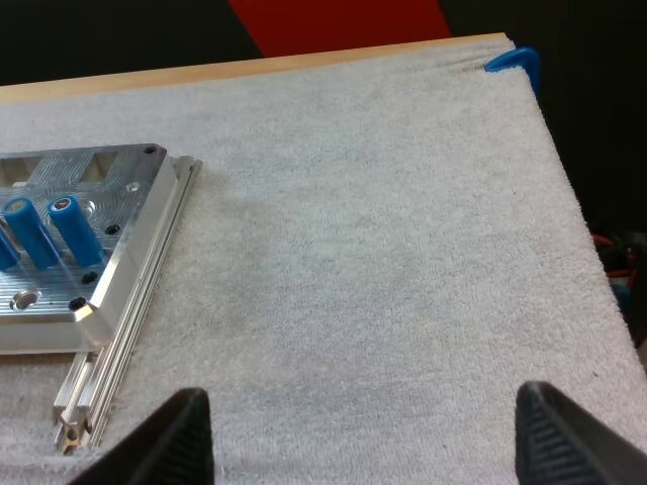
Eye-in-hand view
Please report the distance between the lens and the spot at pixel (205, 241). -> 19.6 inches.
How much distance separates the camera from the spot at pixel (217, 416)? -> 14.9 inches.
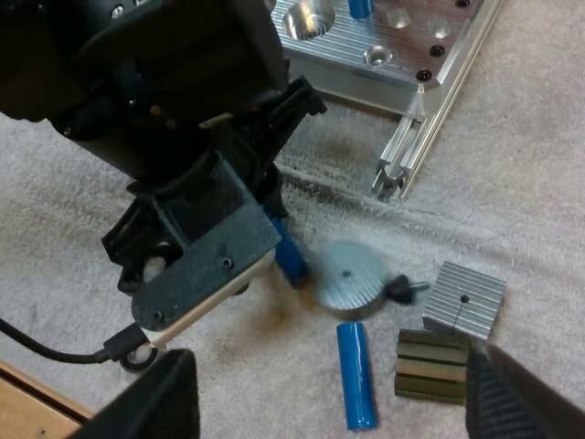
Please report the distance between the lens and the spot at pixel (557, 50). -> 17.0 inches.
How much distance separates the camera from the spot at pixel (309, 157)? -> 17.2 inches.
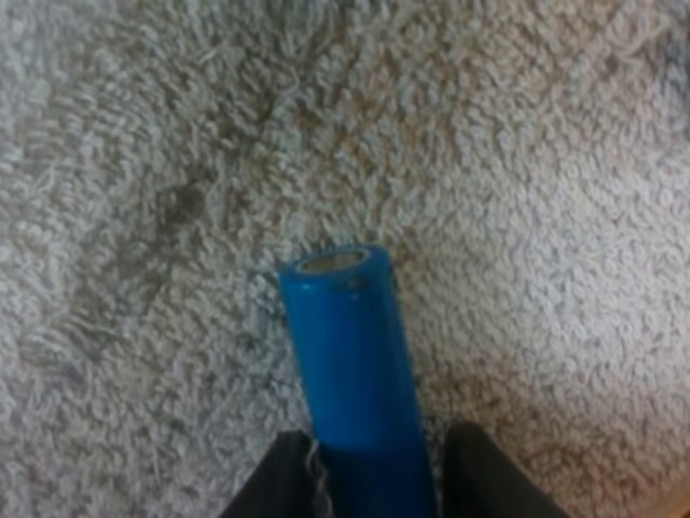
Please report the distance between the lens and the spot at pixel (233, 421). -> 4.7 inches.
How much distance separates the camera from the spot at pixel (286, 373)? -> 4.6 inches.
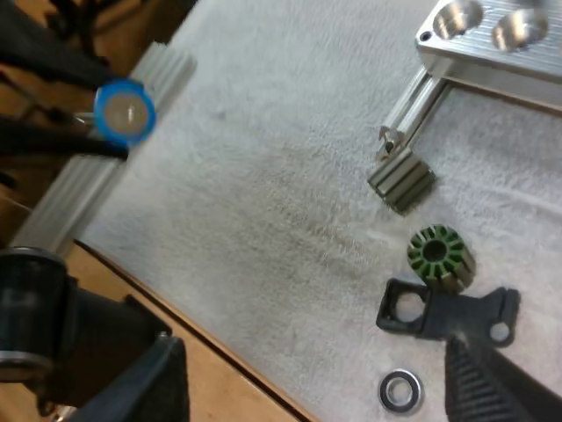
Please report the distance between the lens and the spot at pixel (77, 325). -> 17.2 inches.
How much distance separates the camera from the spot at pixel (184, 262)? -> 21.1 inches.
